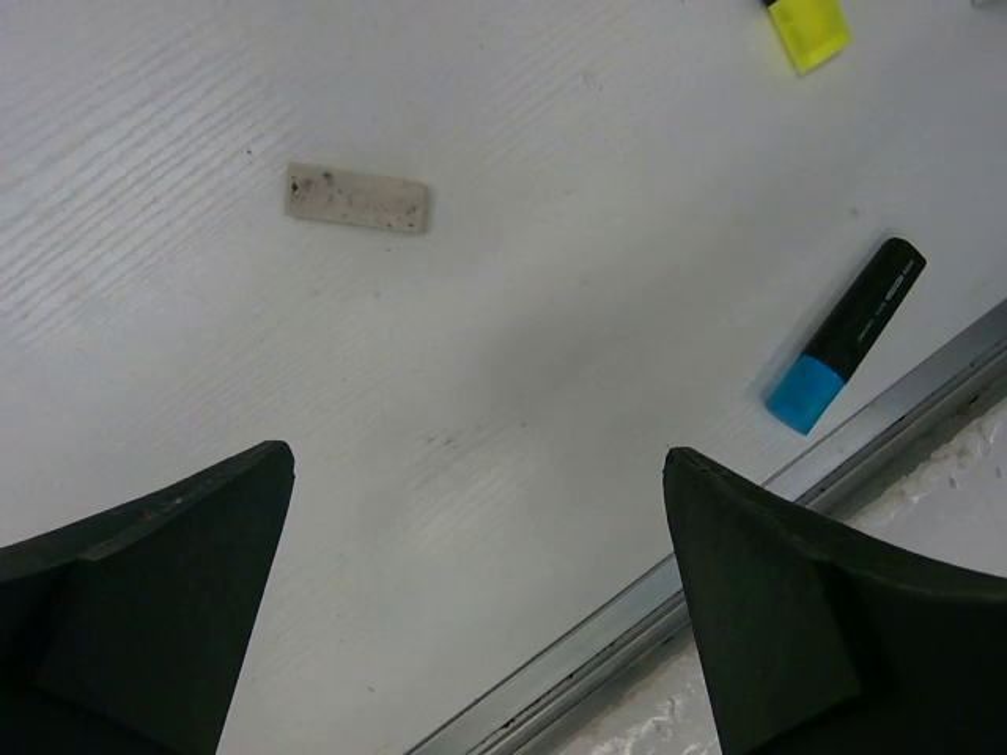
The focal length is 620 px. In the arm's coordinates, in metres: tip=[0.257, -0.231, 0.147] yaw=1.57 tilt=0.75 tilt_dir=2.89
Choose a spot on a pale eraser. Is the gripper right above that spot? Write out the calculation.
Pale eraser: at (331, 195)
Spot straight below the gripper: (420, 380)
Offset right in the picture ~ -0.035 m
Offset up in the picture ~ 0.077 m
Picture right, in the arm's axes = (cos(yaw), sin(yaw)) = (cos(1.57), sin(1.57)) = (0.001, 1.000)
Picture up, in the arm's axes = (-sin(yaw), cos(yaw)) = (-1.000, 0.001)
Move = offset right * picture right + offset up * picture up = -0.035 * (0.001, 1.000) + 0.077 * (-1.000, 0.001) = (-0.077, -0.035) m
Target = tip + move = (0.257, -0.231) + (-0.077, -0.035) = (0.180, -0.266) m
Distance to move = sqrt((-0.077)**2 + (-0.035)**2) = 0.085 m
Lined up (within 0.02 m)? 0.085 >= 0.02, so no
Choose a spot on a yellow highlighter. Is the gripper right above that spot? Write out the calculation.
Yellow highlighter: at (812, 27)
Spot straight below the gripper: (420, 380)
Offset right in the picture ~ 0.167 m
Offset up in the picture ~ 0.152 m
Picture right, in the arm's axes = (cos(yaw), sin(yaw)) = (cos(1.57), sin(1.57)) = (0.001, 1.000)
Picture up, in the arm's axes = (-sin(yaw), cos(yaw)) = (-1.000, 0.001)
Move = offset right * picture right + offset up * picture up = 0.167 * (0.001, 1.000) + 0.152 * (-1.000, 0.001) = (-0.152, 0.167) m
Target = tip + move = (0.257, -0.231) + (-0.152, 0.167) = (0.105, -0.064) m
Distance to move = sqrt((-0.152)**2 + 0.167**2) = 0.226 m
Lined up (within 0.02 m)? 0.226 >= 0.02, so no
